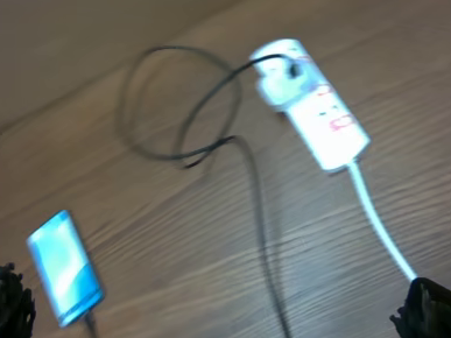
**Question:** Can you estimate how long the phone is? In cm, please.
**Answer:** 15.7 centimeters

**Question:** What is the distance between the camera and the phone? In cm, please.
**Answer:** 55.0 centimeters

